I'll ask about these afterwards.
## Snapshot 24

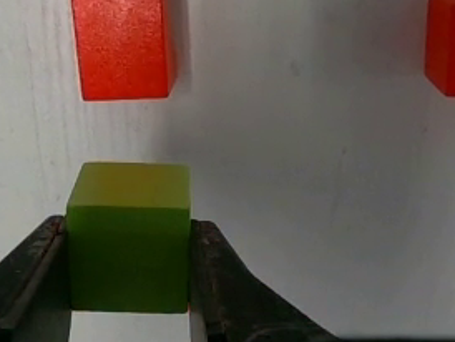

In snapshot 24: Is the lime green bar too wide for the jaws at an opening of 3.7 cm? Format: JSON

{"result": false}

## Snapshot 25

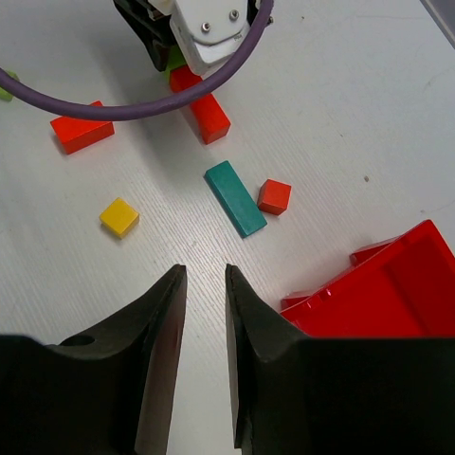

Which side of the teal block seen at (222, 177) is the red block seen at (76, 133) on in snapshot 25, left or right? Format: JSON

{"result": "left"}

